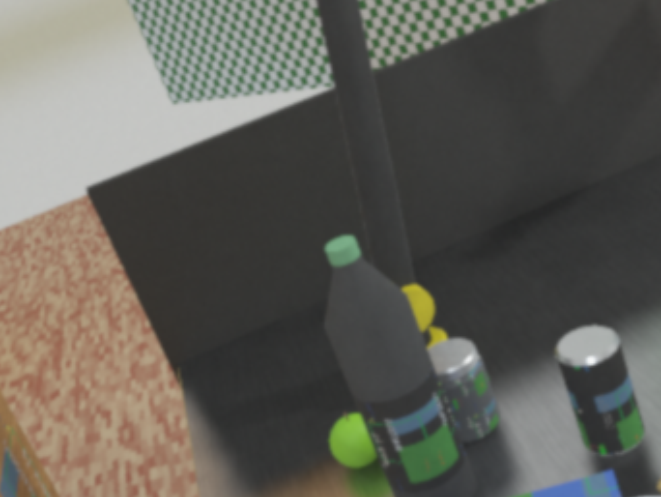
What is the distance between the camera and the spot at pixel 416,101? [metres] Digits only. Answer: 1.56
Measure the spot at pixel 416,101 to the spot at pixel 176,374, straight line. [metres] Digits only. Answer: 0.55
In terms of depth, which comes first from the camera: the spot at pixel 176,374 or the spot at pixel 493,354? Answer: spot at pixel 493,354
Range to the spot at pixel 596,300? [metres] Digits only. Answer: 1.36
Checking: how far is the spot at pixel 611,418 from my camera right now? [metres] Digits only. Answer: 1.07
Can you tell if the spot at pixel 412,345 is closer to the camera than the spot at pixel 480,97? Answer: Yes.
